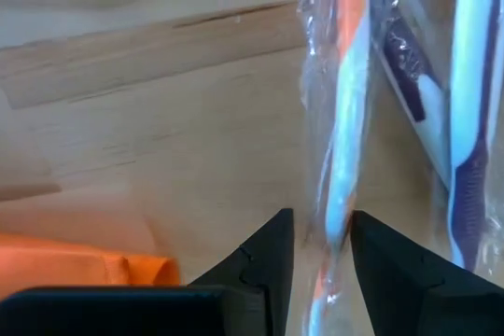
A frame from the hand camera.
For the TCP to reach the orange cloth at x=35, y=261, what translation is needed in the TCP frame in centimeters?
left 9.1 cm, down 0.4 cm, back 1.8 cm
Where is the toothbrush at x=406, y=63 vertically relative to where my hand is pointing, in the wrist camera image in centimeters?
up 5.5 cm
What's the horizontal offset of the toothbrush at x=406, y=63 from the tool tip in this view in centimeters?
right 2.4 cm
